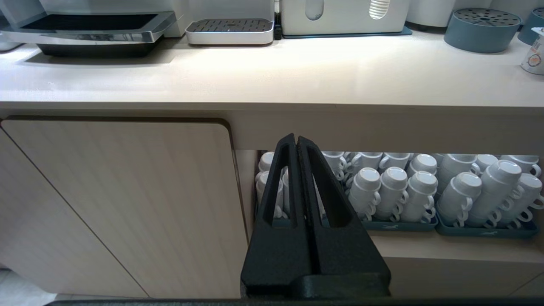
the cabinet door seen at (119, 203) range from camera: 61.6 centimeters
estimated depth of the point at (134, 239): 72.3 centimeters
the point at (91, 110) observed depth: 45.0 centimeters
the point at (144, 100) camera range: 43.7 centimeters
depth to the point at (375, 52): 55.3 centimeters
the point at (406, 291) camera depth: 89.6 centimeters
